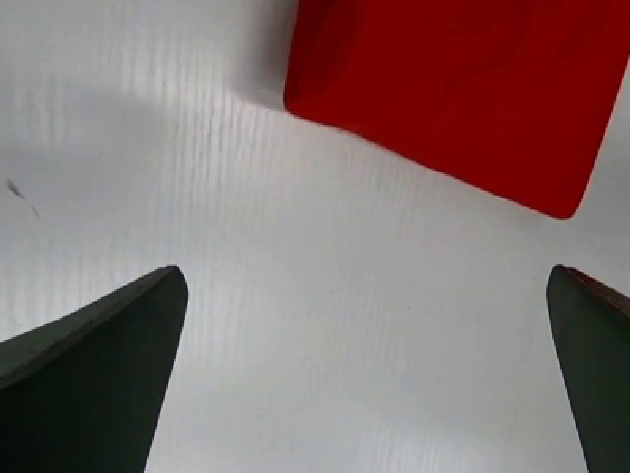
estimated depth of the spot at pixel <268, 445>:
31.3 cm
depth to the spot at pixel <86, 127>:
23.5 cm
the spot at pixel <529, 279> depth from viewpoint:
37.7 cm
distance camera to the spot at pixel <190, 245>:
26.6 cm
